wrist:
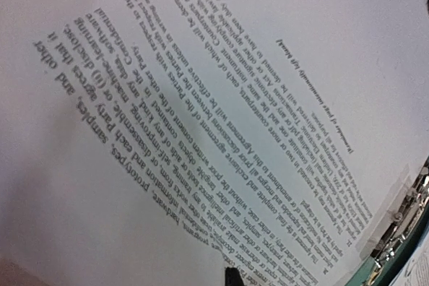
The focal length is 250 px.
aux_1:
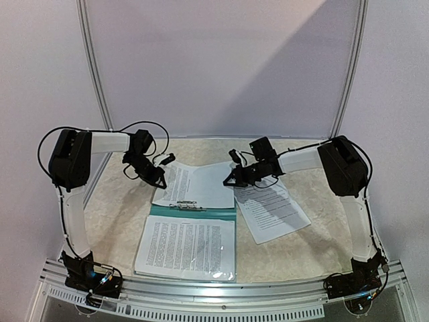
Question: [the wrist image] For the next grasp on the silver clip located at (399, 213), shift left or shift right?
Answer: right

